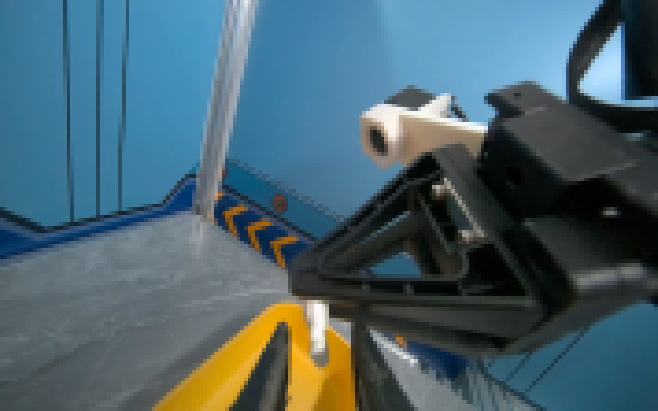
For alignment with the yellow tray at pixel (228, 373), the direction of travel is left.
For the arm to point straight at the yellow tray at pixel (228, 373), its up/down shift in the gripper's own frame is 23.1 centimeters down.
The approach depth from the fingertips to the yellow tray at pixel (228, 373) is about 11.3 centimeters.
